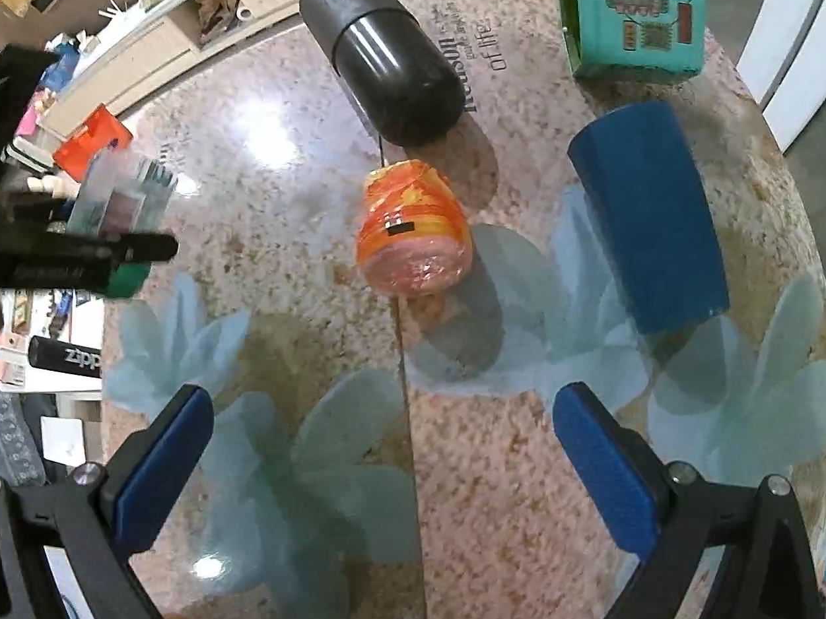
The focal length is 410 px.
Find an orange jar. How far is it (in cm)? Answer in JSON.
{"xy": [413, 237], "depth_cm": 19.6}
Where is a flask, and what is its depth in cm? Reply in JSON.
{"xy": [383, 66], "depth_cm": 23.5}
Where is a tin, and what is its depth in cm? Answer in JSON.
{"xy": [630, 13], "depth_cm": 17.4}
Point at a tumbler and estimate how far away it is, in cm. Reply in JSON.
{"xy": [647, 218], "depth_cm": 16.9}
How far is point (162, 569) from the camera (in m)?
0.255
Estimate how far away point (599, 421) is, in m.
0.086
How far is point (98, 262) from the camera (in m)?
0.172
